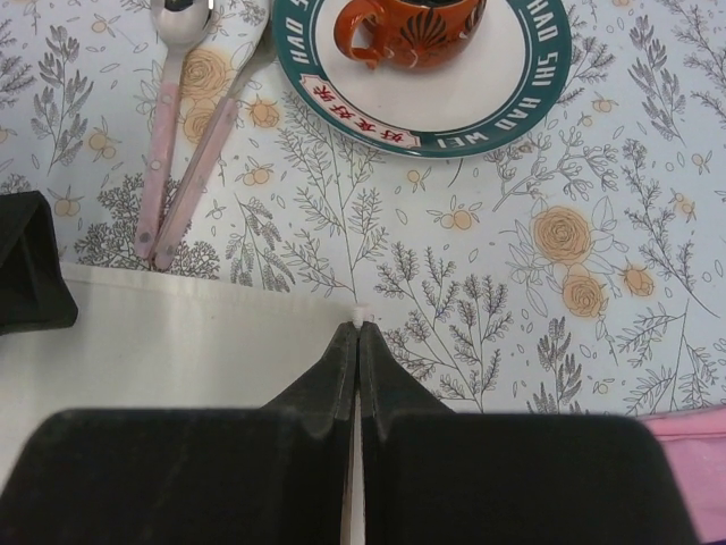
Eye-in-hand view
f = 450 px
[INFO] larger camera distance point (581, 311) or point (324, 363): point (581, 311)
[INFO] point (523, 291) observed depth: 27.4 cm
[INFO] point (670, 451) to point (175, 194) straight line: 32.5 cm
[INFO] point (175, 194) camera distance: 27.5 cm
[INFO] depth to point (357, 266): 27.1 cm
